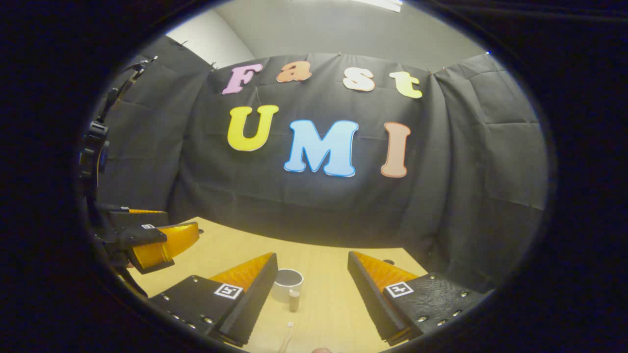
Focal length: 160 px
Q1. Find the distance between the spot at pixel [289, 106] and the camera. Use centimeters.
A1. 76.7 cm

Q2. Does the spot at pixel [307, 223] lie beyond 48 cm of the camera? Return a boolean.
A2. true

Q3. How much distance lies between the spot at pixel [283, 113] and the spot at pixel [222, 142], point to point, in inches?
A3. 16.4 in

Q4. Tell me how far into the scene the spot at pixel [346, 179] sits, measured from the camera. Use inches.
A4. 28.4 in

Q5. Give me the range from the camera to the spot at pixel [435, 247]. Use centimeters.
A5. 58.4 cm

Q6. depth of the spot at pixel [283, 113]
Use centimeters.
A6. 77.0 cm

